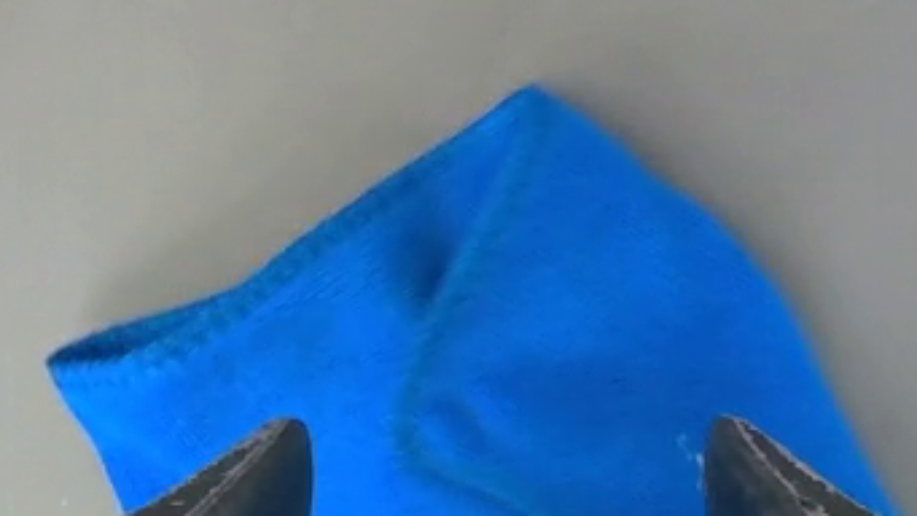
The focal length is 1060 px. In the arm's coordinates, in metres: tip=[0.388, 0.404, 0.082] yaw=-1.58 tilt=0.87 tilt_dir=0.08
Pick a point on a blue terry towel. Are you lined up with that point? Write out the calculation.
Blue terry towel: at (512, 342)
Where the gripper would land if lowered vertically: (532, 408)
Error right in the image ≈ -0.004 m
Error up in the image ≈ 0.012 m
Image right, in the arm's axes = (cos(yaw), sin(yaw)) = (cos(-1.58), sin(-1.58)) = (-0.009, -1.000)
Image up, in the arm's axes = (-sin(yaw), cos(yaw)) = (1.000, -0.009)
Move = error right × image right + error up × image up = -0.004 × (-0.009, -1.000) + 0.012 × (1.000, -0.009) = (0.012, 0.004) m
Goal = tip + move = (0.388, 0.404) + (0.012, 0.004) = (0.400, 0.408) m
Length of the move = √(0.012² + 0.004²) = 0.013 m
Lined up (within 0.02 m)? 0.013 < 0.02, so yes
